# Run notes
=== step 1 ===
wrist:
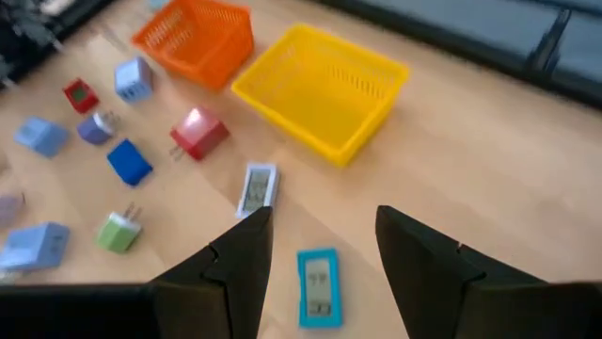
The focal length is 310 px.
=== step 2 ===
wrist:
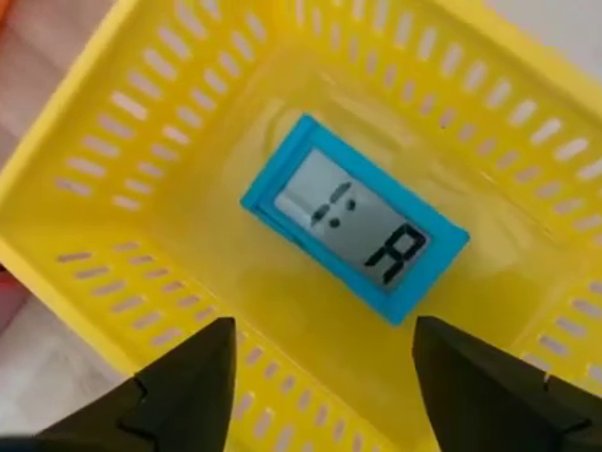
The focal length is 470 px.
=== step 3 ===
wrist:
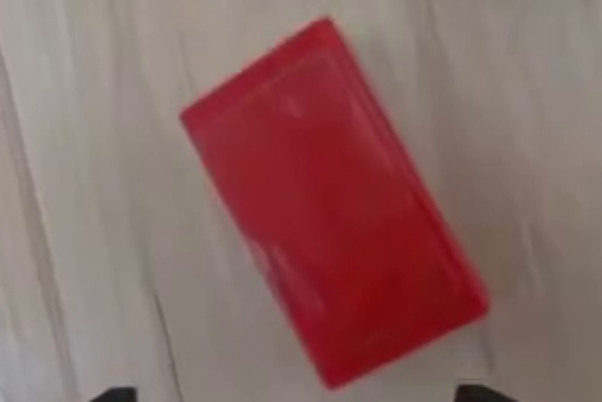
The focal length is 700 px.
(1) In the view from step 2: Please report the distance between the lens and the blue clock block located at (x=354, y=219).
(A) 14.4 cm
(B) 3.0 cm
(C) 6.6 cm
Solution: A
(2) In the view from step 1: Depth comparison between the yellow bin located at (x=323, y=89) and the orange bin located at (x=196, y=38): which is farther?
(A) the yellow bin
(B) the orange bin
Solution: B
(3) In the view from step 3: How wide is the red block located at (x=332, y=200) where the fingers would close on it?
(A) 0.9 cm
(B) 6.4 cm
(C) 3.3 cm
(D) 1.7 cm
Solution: C
